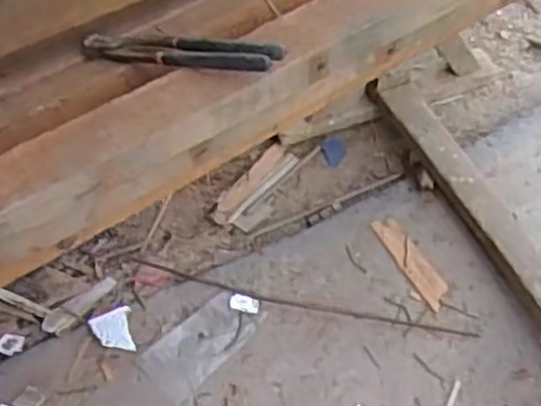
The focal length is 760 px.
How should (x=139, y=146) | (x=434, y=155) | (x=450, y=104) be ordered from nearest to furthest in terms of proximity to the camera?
(x=139, y=146)
(x=434, y=155)
(x=450, y=104)

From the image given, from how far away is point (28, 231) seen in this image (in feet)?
2.142

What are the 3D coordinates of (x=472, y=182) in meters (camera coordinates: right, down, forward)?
(0.427, -0.044, 1.619)

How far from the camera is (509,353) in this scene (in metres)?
1.435

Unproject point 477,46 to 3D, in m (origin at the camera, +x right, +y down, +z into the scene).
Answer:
(0.531, -0.403, 1.964)

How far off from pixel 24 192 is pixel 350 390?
0.945 m

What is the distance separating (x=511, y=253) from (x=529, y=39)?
744 mm

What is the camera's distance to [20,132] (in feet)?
2.322

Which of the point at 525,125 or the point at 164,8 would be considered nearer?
the point at 164,8

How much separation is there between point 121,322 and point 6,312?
9.78 inches

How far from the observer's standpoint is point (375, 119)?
1.782 m

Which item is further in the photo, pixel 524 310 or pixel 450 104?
pixel 450 104

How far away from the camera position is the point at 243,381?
4.705 ft

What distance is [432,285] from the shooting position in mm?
1535

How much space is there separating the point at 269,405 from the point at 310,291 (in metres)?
0.244

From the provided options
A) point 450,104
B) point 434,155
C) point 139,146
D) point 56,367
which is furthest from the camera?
point 450,104

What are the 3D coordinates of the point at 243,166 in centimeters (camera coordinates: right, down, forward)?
(-6.4, -8.5, 177.3)

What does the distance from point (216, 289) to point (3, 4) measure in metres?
0.909

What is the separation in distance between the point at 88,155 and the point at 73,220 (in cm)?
7.7

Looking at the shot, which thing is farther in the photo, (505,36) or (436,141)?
(505,36)

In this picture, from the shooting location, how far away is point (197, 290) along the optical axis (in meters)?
1.537

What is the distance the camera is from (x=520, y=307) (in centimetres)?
149.9

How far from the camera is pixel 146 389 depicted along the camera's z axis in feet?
4.640
